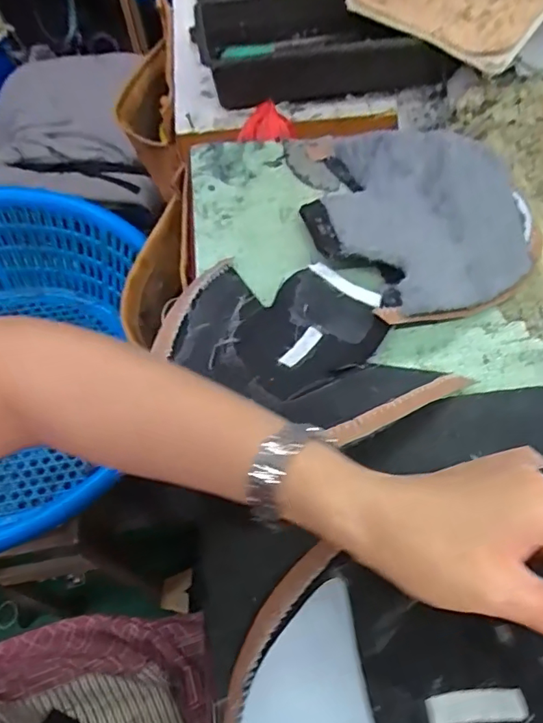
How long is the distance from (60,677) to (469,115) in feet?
2.275

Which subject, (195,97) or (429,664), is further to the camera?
(195,97)

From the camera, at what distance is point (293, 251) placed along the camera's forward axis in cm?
49.1

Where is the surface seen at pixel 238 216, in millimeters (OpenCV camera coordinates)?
(-25, -129, 534)

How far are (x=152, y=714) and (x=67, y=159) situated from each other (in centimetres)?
97.4

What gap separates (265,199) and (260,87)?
14.9 cm

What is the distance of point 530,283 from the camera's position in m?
0.453

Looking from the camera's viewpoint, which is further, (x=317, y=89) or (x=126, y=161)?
(x=126, y=161)

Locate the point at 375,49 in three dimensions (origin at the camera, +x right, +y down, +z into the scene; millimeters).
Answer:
(119, -314, 596)

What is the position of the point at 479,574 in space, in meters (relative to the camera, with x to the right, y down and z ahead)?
(0.079, 0.081, 0.169)

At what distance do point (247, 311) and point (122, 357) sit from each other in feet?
0.635

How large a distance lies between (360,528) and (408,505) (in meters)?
0.022

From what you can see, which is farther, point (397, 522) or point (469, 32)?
point (469, 32)

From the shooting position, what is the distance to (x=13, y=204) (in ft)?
2.812

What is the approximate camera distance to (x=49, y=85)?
1154 mm

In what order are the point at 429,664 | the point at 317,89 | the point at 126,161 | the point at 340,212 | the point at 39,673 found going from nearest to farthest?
1. the point at 429,664
2. the point at 39,673
3. the point at 340,212
4. the point at 317,89
5. the point at 126,161

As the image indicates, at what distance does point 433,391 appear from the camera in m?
0.353

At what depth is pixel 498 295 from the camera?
442mm

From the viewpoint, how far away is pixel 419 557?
0.582 feet

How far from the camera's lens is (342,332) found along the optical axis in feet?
1.399

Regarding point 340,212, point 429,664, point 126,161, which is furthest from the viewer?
point 126,161

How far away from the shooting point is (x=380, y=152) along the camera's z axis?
51.8 cm

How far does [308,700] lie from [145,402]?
18.1 centimetres
